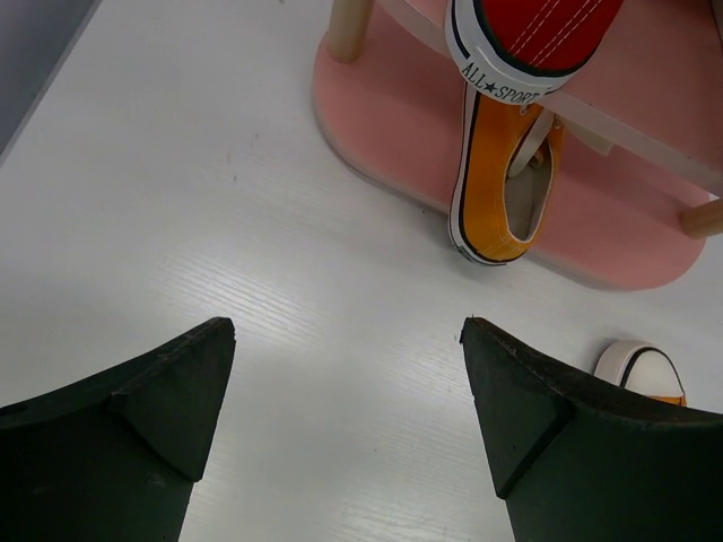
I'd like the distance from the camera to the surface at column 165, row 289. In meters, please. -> About 0.342 meters.
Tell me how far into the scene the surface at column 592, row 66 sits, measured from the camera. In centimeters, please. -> Close to 20.5 centimeters.
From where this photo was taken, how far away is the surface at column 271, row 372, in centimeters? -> Roughly 34.7 centimeters from the viewpoint.
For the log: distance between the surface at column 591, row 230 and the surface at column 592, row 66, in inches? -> Estimated: 8.5 inches.
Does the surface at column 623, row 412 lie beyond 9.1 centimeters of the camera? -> No.
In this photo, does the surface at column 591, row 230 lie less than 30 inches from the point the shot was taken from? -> Yes.
